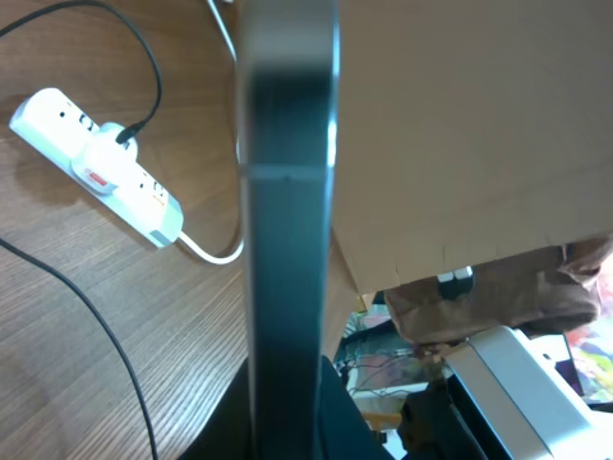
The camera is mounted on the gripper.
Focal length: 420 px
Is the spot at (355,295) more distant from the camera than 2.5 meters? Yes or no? no
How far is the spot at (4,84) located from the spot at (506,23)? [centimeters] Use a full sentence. The actual distance between the spot at (4,84) and the spot at (506,23) is close to 78.1 centimeters.
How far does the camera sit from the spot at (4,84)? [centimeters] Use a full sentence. The spot at (4,84) sits 37.9 centimeters from the camera.
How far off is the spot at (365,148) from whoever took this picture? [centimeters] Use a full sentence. From where the picture was taken, the spot at (365,148) is about 90.7 centimeters away.
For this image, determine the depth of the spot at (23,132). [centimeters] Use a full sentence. The camera is separated from the spot at (23,132) by 37.3 centimeters.
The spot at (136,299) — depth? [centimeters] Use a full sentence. In this image, the depth of the spot at (136,299) is roughly 44.4 centimeters.
